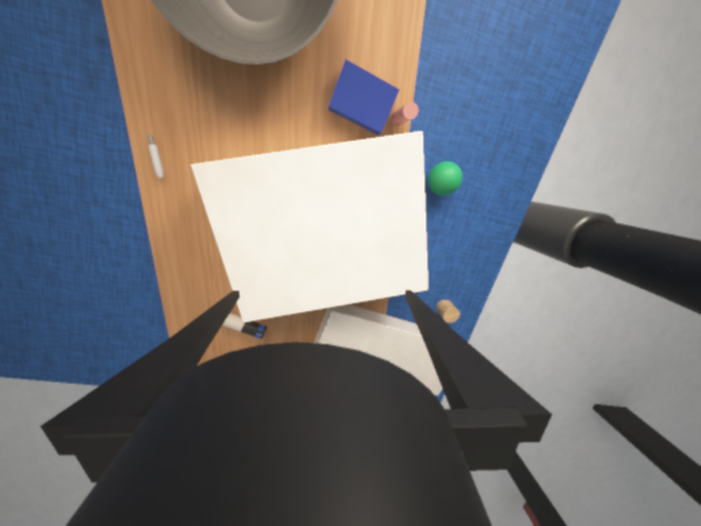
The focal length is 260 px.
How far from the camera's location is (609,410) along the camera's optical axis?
1834mm

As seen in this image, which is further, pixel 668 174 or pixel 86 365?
pixel 668 174

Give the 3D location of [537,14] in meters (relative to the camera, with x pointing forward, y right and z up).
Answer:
(0.321, 0.227, 0.301)

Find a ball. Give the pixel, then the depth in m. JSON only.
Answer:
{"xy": [445, 178], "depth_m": 0.336}

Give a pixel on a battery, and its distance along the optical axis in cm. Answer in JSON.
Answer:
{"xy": [245, 326], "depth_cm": 40.3}

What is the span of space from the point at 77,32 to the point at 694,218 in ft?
7.98

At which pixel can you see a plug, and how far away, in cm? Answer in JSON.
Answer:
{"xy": [155, 156], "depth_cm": 32.2}

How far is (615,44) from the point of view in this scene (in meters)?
1.09

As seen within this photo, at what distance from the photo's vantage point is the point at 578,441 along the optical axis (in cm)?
200.2

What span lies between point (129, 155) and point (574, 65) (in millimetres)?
578

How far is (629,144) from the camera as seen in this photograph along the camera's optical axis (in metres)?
1.25

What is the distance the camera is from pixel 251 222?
284 millimetres

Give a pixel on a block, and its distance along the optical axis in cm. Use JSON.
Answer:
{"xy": [363, 97], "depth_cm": 30.9}

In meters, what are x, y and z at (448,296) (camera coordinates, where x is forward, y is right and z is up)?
(0.447, 0.165, -0.057)

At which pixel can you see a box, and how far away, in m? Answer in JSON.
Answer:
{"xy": [319, 223], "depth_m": 0.293}

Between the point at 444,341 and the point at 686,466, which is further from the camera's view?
the point at 686,466

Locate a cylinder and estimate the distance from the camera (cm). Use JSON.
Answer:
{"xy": [404, 114], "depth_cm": 29.3}

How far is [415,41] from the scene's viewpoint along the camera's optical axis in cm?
31.7

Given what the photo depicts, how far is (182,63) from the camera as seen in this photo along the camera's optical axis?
0.30m

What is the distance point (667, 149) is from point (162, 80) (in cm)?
202.5

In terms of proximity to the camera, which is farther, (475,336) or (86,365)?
(475,336)

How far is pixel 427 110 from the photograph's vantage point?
0.34 m

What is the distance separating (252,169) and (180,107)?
146 millimetres
